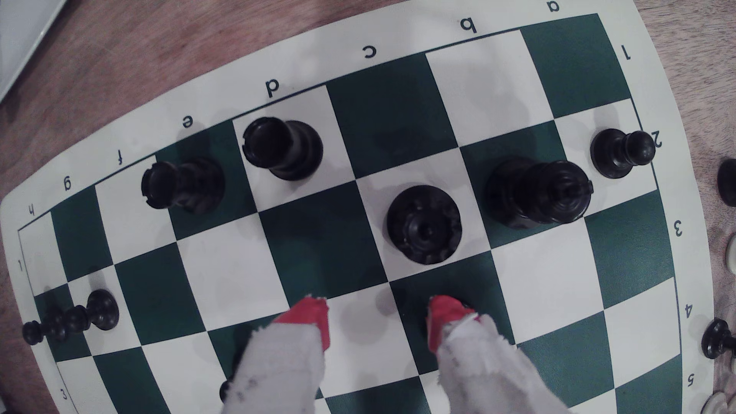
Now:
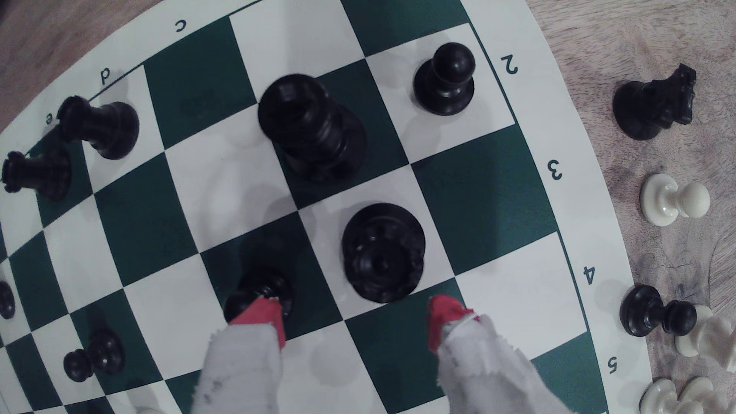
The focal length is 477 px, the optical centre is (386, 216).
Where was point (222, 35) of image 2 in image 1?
[419, 72]
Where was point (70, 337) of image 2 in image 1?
[205, 355]
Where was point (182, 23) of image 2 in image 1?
[371, 49]
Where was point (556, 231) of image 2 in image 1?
[672, 276]
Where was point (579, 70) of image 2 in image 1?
[699, 147]
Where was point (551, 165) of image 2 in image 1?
[676, 224]
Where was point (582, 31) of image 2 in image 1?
[703, 113]
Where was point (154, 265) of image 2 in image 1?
[334, 291]
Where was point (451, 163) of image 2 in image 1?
[612, 218]
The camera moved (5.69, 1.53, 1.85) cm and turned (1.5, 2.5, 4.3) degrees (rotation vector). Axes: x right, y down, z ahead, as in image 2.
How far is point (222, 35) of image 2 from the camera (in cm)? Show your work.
In image 1: (419, 72)
Lens distortion: too large to triangulate
Depth ≈ 14.3 cm
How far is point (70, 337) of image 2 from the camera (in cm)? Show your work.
In image 1: (205, 355)
Lens distortion: too large to triangulate
Depth ≈ 14.7 cm
